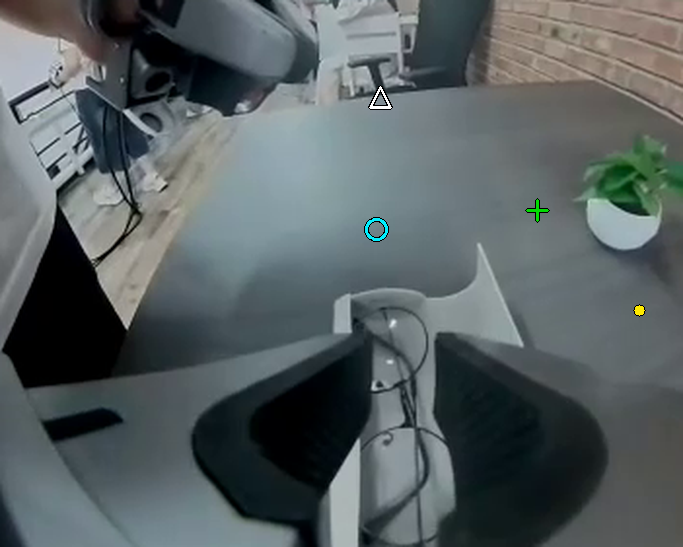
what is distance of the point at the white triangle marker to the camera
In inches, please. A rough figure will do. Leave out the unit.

19

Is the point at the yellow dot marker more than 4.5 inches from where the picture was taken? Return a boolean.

true

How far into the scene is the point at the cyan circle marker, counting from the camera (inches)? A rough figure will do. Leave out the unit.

10

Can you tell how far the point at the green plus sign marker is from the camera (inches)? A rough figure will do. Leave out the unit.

9

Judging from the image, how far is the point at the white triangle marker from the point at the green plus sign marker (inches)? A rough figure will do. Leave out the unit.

16

